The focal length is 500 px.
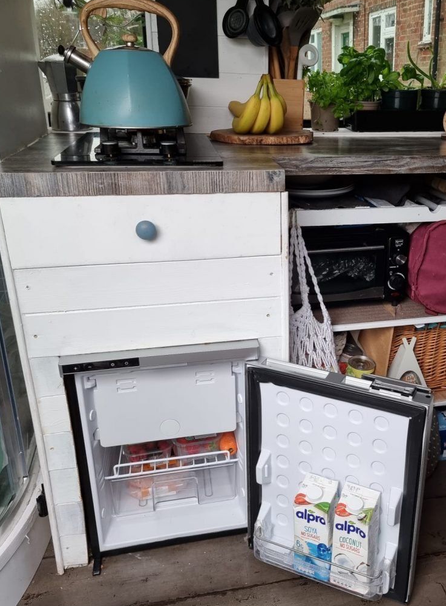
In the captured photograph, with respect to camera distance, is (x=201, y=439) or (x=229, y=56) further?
(x=229, y=56)

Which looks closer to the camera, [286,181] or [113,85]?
[113,85]

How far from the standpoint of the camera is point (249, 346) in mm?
1120

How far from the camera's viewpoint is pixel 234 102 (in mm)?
1779

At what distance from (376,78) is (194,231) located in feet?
3.76

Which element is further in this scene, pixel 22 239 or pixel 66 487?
pixel 66 487

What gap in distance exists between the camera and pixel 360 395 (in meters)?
1.01

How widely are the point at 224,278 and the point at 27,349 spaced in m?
0.45

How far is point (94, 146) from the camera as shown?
4.22 feet

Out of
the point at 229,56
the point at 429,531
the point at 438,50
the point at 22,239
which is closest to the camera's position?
the point at 22,239

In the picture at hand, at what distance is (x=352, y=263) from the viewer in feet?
4.70

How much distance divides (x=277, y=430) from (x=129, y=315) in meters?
0.44

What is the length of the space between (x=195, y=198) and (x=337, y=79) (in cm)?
99

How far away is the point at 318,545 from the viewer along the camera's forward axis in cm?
109

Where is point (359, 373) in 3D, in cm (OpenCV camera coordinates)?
(40, 21, 144)

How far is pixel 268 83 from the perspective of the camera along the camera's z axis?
1.54 meters

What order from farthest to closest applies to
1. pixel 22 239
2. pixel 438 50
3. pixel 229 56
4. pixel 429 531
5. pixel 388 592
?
pixel 438 50 > pixel 229 56 > pixel 429 531 > pixel 388 592 > pixel 22 239

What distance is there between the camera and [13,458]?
1251 mm

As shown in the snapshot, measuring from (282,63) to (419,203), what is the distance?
77cm

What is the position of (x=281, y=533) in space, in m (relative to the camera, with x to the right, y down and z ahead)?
(0.14, 0.57, 1.23)

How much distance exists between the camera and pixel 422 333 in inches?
60.3

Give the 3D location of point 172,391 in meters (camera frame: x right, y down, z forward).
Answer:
(-0.13, 0.22, 1.23)

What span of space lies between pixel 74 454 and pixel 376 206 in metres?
1.01
